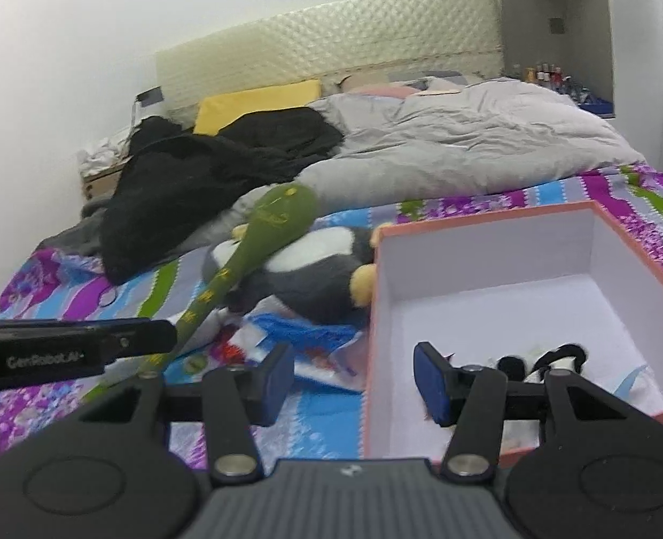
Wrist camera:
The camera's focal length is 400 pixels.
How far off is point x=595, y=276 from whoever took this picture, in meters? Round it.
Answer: Somewhere near 0.47m.
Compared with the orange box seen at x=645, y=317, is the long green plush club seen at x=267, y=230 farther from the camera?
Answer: Yes
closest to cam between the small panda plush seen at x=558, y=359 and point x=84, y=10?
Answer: The small panda plush seen at x=558, y=359, by the look of it.
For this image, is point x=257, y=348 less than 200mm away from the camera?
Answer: No
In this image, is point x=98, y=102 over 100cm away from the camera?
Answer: Yes
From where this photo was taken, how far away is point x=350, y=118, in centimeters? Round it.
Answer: About 111cm.
